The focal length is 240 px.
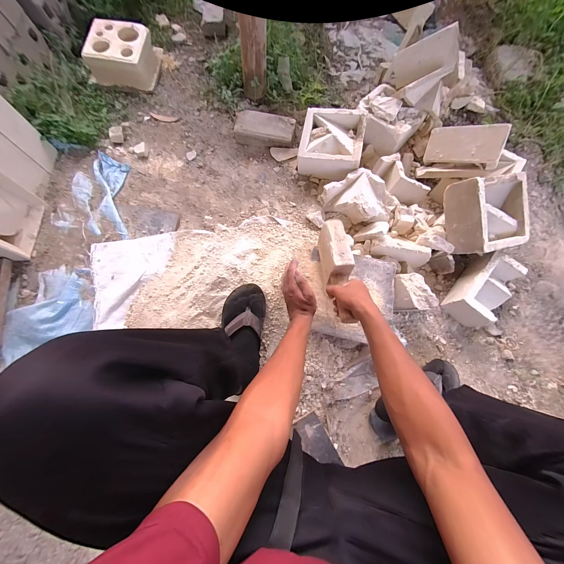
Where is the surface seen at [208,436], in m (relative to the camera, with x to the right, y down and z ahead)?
(-0.084, 0.177, 0.273)

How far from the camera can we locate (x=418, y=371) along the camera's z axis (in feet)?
1.174

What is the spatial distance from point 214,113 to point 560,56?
138.5 cm

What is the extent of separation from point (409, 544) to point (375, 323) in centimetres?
27.3

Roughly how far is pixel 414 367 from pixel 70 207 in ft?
3.503

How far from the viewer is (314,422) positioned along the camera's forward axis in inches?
20.91

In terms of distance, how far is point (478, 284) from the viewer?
64.9cm

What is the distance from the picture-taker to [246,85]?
93.0 cm

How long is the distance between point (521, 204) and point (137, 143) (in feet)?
4.191

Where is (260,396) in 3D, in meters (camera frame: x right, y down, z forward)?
(-0.029, 0.156, 0.325)

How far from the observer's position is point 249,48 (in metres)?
0.791

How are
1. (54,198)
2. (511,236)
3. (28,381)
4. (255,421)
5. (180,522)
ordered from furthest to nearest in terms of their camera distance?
(54,198), (511,236), (255,421), (180,522), (28,381)

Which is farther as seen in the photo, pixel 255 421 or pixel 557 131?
pixel 557 131

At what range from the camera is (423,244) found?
2.268 ft

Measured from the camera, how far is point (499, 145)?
69.5 centimetres

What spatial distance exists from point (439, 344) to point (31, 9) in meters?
1.801

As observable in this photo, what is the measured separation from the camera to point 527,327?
2.301 ft

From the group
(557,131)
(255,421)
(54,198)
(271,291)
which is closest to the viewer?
(255,421)

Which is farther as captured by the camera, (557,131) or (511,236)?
(557,131)

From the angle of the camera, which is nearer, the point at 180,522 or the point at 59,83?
the point at 180,522

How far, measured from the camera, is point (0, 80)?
74.0cm

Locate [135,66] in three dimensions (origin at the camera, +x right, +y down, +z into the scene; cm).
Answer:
(-57.1, -84.3, 93.3)

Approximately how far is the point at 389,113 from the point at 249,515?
103.6cm
